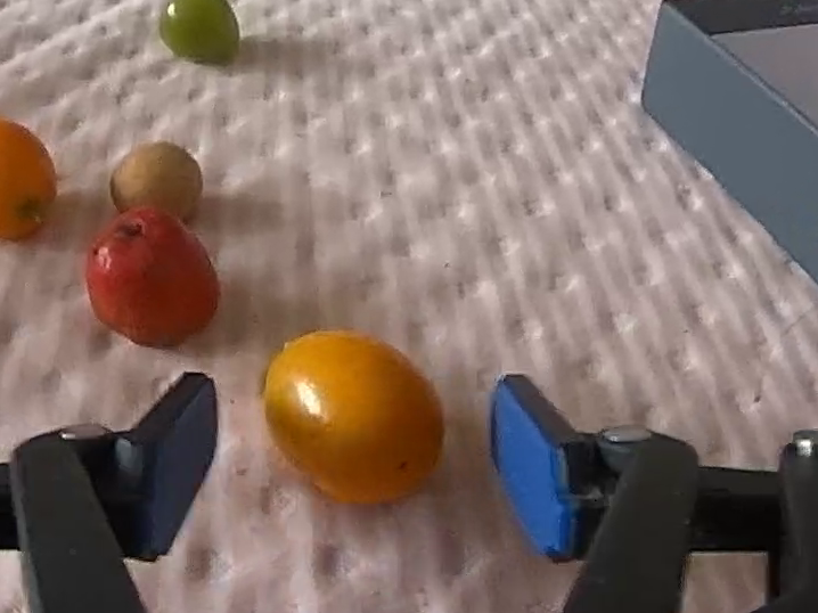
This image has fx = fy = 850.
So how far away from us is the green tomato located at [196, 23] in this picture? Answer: 29.0 cm.
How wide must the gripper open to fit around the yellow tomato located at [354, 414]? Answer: 3.8 cm.
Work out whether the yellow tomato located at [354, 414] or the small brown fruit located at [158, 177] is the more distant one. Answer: The small brown fruit.
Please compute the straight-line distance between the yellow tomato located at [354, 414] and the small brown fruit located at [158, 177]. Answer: 9.5 cm.
